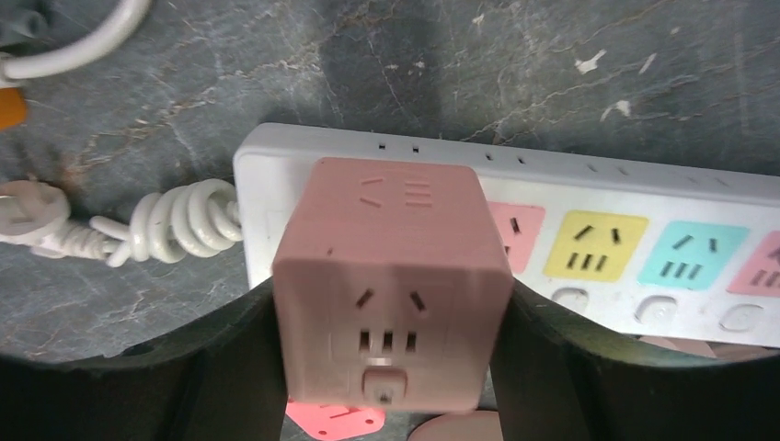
Wedging a spacer between the white power strip and the pink adapter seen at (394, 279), should it be placed just right or left of the pink adapter in the image? Right
If the arm on the image's left takes whichever of the two is further left, which does it take, the white power strip or the pink adapter? The pink adapter
When painting this scene from back to front, would the white power strip be painted after the pink adapter? No
